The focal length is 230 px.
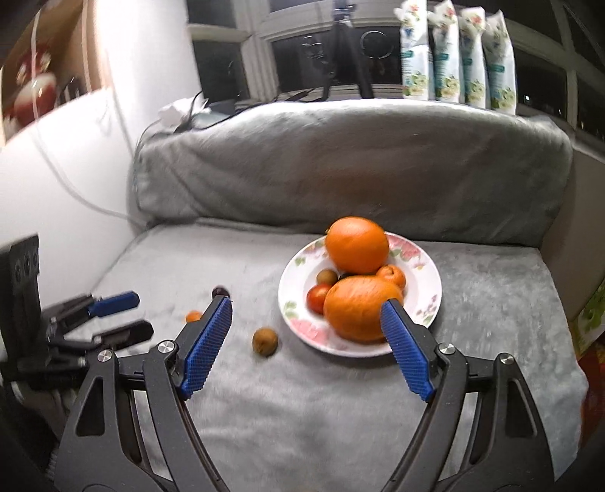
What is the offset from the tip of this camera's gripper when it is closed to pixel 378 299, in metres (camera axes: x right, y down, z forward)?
(0.058, 0.012, 0.046)

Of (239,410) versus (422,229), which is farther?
(422,229)

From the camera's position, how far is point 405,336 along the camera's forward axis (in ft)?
0.274

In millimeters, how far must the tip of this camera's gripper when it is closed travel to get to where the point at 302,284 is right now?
145

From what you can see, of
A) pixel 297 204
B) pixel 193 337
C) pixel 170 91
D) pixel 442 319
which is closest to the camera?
pixel 193 337

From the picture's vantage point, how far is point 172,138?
0.379 meters

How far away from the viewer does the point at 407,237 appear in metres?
0.323

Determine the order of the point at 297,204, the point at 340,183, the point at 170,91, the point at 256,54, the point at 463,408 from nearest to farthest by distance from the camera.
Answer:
the point at 463,408, the point at 340,183, the point at 297,204, the point at 170,91, the point at 256,54

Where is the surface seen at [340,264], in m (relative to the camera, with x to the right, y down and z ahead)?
(0.042, 0.029, 0.261)

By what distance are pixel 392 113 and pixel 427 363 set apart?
0.264 m

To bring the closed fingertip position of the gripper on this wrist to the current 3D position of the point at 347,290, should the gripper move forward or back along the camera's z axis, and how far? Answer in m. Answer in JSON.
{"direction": "forward", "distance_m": 0.059}

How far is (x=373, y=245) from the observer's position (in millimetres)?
243

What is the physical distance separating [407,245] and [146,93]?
68.2 cm

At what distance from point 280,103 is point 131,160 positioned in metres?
0.415

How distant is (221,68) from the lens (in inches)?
29.19

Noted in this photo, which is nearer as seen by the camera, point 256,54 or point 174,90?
point 174,90

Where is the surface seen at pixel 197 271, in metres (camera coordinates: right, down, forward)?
(-0.172, 0.053, 0.347)

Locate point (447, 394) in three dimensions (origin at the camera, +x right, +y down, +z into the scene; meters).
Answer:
(0.043, 0.047, 0.048)

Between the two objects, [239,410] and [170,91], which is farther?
[170,91]

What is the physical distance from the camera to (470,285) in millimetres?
233

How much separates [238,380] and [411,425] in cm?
17.0

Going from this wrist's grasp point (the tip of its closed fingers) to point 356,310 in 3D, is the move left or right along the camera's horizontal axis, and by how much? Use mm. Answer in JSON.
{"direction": "right", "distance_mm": 41}

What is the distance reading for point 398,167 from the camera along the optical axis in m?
0.267

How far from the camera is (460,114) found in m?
0.205

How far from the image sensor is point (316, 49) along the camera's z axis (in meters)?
0.273

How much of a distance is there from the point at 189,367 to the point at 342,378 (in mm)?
167

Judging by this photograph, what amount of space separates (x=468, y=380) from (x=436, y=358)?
1.6 cm
